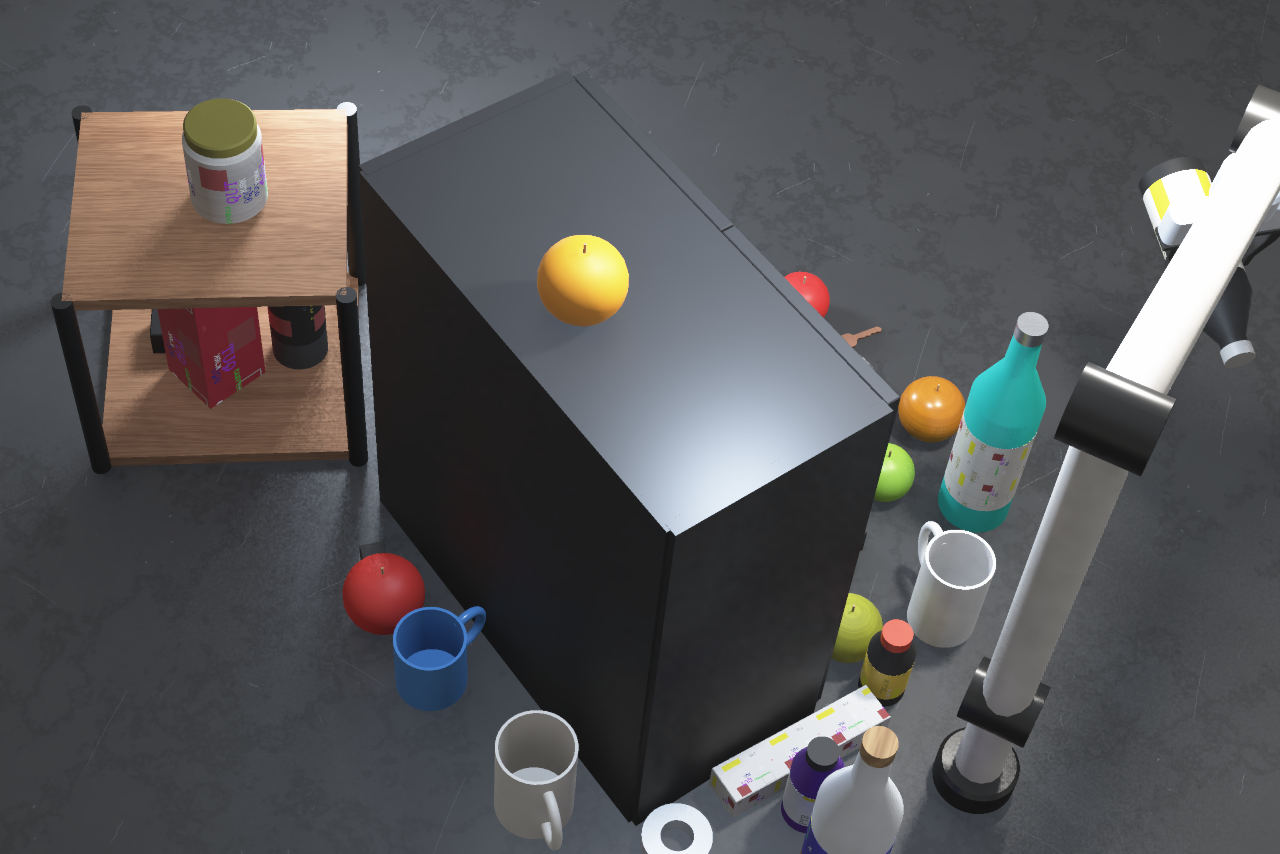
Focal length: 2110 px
Find the distance between the bottle seen at x=996, y=433 and the key seen at x=860, y=336. [m] The distance is about 0.32 meters.
Let me know the depth of the bottle seen at x=996, y=433. [m] The depth is 2.09 meters.
Under 5 meters from the camera, the box seen at x=779, y=750? Return a boolean. true
How far off is the key seen at x=860, y=336 from whoever took this picture in m? About 2.38 meters from the camera.
how far away is the point at x=795, y=567 from the camera in this shot
[m] Looks like 1.80 meters.
